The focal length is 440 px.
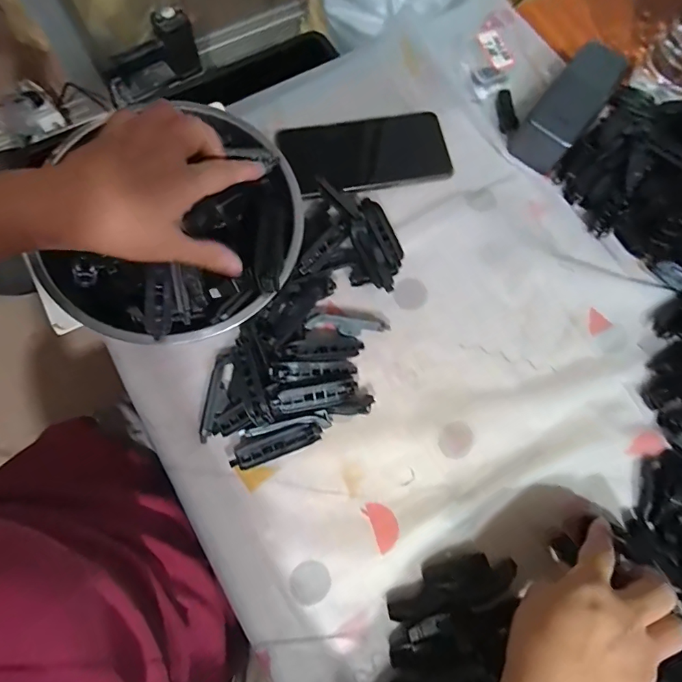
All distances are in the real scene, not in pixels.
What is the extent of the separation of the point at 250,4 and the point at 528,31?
105.8 centimetres

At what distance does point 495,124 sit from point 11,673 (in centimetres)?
54.5

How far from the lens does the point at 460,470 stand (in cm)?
37.2

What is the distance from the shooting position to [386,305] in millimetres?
410

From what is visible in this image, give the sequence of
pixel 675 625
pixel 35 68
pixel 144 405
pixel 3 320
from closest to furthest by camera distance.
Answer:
pixel 675 625 < pixel 144 405 < pixel 3 320 < pixel 35 68

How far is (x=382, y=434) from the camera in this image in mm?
379

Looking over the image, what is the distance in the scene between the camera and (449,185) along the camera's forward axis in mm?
435

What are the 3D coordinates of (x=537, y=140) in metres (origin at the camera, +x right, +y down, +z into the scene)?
(0.190, -0.194, 0.422)

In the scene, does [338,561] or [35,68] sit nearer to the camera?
[338,561]

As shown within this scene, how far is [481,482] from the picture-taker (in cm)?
37.0

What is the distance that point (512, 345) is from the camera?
40.6cm

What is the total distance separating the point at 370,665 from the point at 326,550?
8.9cm

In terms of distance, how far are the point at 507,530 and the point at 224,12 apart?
1454 mm

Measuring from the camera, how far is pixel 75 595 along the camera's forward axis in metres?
0.220

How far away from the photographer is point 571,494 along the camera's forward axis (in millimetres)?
373

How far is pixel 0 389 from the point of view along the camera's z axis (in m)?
0.968

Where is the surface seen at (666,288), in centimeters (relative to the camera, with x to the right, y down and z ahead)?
(31.6, -5.1, 42.2)

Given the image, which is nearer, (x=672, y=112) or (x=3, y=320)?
(x=672, y=112)

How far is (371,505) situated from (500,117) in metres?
0.411

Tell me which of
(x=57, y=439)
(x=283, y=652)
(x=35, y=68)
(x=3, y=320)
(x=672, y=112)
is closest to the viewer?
(x=283, y=652)

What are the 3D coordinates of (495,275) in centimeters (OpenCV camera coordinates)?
(14.9, -6.3, 42.1)

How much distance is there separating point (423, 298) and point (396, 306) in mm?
27

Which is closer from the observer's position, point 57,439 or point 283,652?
point 283,652
